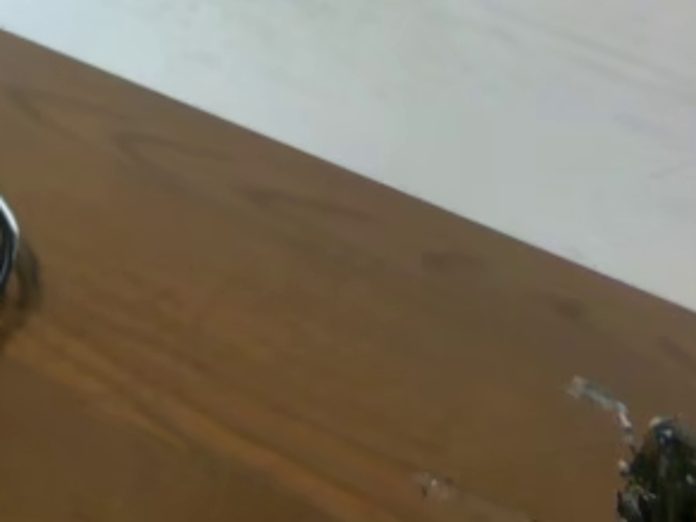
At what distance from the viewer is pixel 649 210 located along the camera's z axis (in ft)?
1.997

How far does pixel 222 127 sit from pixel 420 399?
0.306 meters

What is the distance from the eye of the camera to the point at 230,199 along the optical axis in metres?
0.525

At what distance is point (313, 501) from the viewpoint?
0.331 metres

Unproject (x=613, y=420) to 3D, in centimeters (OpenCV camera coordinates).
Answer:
(14.6, 8.9, 46.7)

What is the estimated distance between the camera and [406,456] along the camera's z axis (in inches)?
14.84

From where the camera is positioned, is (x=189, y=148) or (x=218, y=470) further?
(x=189, y=148)

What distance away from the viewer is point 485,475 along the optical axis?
1.270ft

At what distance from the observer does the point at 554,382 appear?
18.82 inches

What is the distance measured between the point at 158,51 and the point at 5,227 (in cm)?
31.6

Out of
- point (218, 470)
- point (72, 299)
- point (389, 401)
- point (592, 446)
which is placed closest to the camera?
point (218, 470)

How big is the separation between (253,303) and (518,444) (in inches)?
6.11

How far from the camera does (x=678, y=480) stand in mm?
89

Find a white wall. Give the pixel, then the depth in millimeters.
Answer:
[542,15], 560 millimeters

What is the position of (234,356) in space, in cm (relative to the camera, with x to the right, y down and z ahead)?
(-5.8, 4.8, 38.9)

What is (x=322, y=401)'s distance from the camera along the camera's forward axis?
38.7 centimetres

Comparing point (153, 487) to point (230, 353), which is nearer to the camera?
point (153, 487)
